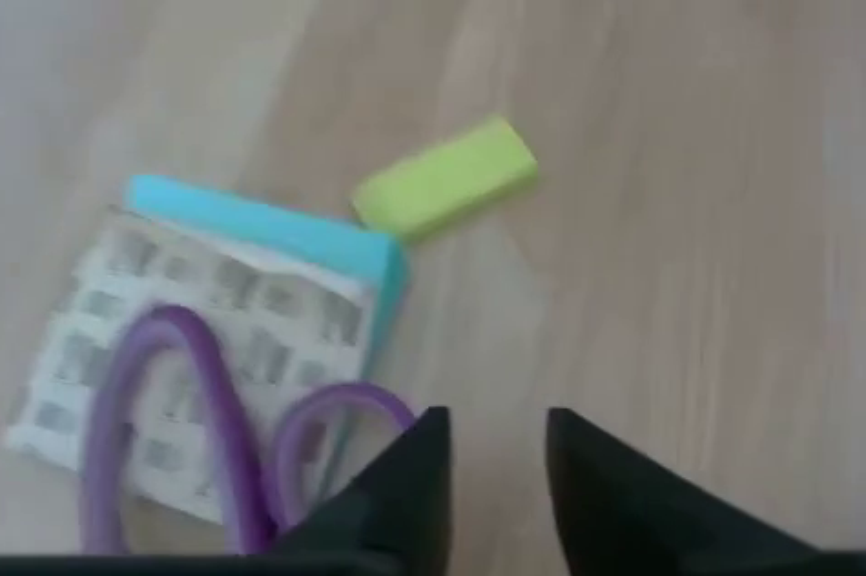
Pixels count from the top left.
Question: Find the depth of the purple-handled scissors at (263,502). Give it in centimetres. Reply in plain English.
Answer: Maybe 12.9 cm.

Question: how long is the yellow eraser at (465,172)
Give it in centimetres. Reply in plain English.
Answer: That's around 4.9 cm.

Question: How far is the yellow eraser at (465,172) from me, looking through this camera? Give it in centimetres. Reply in plain English.
Answer: Roughly 16.2 cm.

Question: Could you estimate how far the small patterned card at (287,312) is from the camera? Give it in centimetres. Reply in plain English.
Answer: The small patterned card at (287,312) sits about 14.2 cm away.

